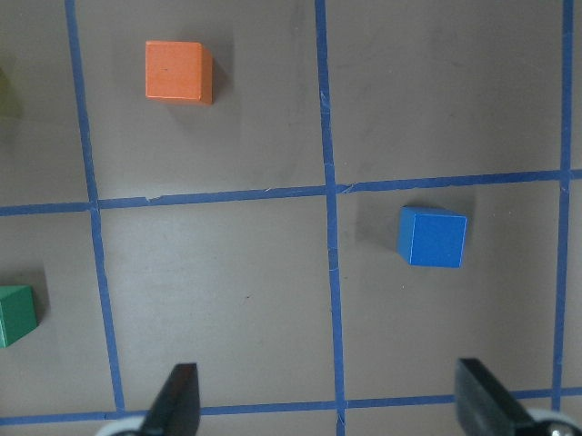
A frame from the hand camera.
1. What's the hand-relative offset to the blue block near 431,238? Answer in inches. Round it. Tell me briefly.
4 in to the right, 1 in up and 9 in forward, relative to the hand.
